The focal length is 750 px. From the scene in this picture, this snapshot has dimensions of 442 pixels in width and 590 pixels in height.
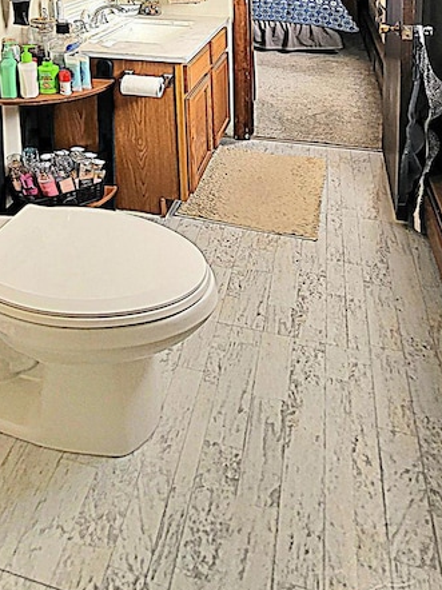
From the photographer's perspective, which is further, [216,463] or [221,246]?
[221,246]

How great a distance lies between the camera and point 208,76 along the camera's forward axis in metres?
3.66

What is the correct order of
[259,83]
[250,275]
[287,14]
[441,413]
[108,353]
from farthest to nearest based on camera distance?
[287,14] > [259,83] > [250,275] > [441,413] > [108,353]

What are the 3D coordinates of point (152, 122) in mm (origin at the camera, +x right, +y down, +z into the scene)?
(-291, -743, 3166)

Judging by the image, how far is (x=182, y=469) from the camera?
1924mm

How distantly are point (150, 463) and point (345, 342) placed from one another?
822mm

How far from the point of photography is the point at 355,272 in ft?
9.55

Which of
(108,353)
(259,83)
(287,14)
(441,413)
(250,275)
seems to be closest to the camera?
(108,353)

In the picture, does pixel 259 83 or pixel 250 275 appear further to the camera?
pixel 259 83

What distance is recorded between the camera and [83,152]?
3027 millimetres

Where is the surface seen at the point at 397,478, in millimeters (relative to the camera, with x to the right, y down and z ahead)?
(417, 435, 1913)

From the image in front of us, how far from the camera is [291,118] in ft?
15.9

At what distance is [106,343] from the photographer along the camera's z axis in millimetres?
1683

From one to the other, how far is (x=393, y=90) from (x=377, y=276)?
41.4 inches

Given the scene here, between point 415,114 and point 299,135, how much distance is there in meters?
1.42

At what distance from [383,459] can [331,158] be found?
250 centimetres

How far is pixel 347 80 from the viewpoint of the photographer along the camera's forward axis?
5827 mm

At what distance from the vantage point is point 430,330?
8.29 ft

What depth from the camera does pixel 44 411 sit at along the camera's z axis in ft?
6.37

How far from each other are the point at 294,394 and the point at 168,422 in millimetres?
379

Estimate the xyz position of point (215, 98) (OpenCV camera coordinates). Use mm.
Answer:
(-26, -1033, 3878)

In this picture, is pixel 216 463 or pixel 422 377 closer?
pixel 216 463

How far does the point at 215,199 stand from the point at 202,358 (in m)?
1.35
